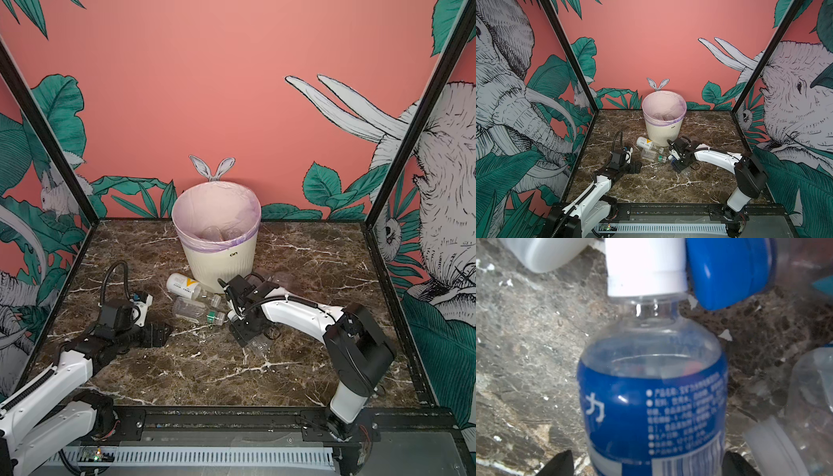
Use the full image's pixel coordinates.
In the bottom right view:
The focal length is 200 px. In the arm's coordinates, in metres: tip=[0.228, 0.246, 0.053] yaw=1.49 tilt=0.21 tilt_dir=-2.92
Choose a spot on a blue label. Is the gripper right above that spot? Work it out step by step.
Blue label: pixel (653, 406)
Spot straight below the gripper: (643, 463)
Gap right in the image ≈ 0.005 m
Gap up in the image ≈ 0.043 m
Image right, in the arm's axes = (cos(yaw), sin(yaw)) = (cos(1.49), sin(1.49)) = (0.081, 0.997)
Image up, in the arm's axes = (-sin(yaw), cos(yaw)) = (-0.997, 0.081)
Move = gap right · image right + gap up · image up = 0.005 · (0.081, 0.997) + 0.043 · (-0.997, 0.081) = (-0.042, 0.008) m
Goal = tip + move = (0.228, 0.246) + (-0.042, 0.008) = (0.186, 0.254) m
Distance to move = √((-0.042)² + 0.008²) = 0.043 m
Lined up (within 0.02 m)? 0.043 ≥ 0.02, so no
